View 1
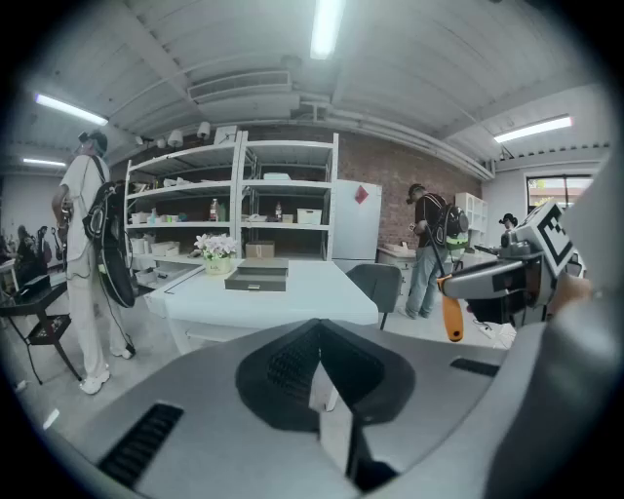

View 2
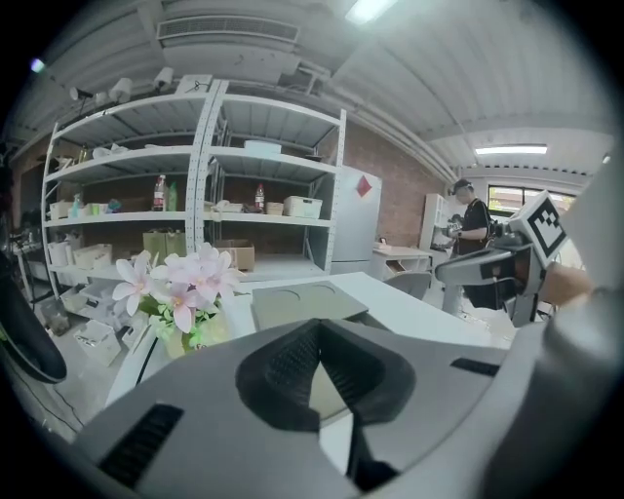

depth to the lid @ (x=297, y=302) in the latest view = 0.33 m.
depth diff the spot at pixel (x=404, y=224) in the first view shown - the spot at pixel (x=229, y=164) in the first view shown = 0.44 m.
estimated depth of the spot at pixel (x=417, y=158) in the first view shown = 2.04 m.
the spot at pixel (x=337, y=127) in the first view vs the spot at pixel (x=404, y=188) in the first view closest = The spot at pixel (x=337, y=127) in the first view.
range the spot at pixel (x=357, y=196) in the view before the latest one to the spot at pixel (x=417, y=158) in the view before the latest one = 1.83 m.
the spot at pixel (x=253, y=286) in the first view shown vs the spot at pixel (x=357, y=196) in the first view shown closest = The spot at pixel (x=253, y=286) in the first view shown.
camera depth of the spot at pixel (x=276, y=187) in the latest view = 1.51 m.
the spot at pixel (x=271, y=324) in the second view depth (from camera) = 0.25 m.
